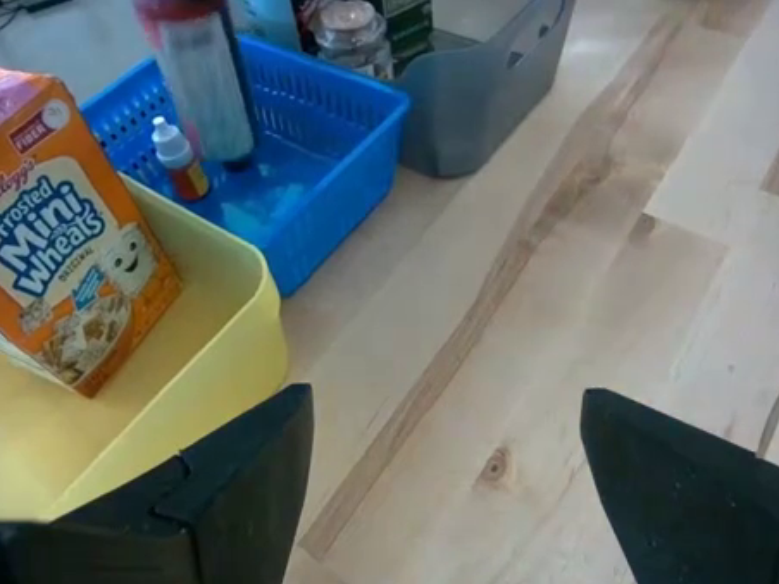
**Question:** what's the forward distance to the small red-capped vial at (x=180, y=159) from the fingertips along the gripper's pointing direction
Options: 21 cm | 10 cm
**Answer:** 21 cm

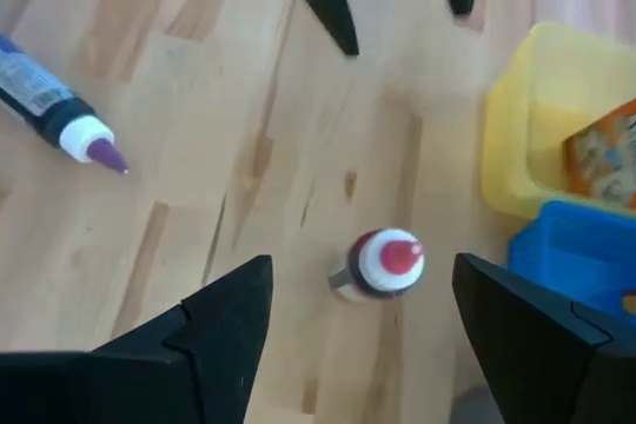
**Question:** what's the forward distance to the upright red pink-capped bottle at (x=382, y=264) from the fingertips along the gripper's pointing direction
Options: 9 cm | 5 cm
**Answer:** 5 cm

